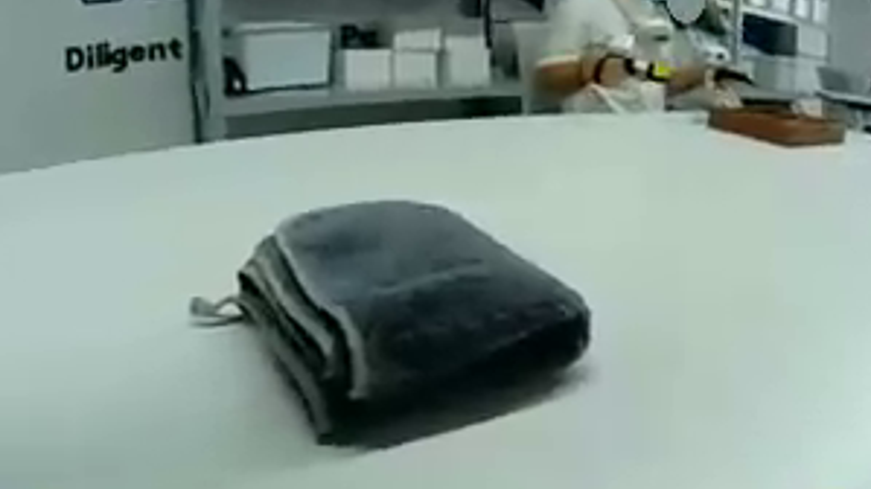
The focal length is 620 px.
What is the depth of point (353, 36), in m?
2.865
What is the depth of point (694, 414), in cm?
31.4
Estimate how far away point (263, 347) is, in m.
0.392
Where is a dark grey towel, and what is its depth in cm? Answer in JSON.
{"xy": [385, 304], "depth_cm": 31.2}
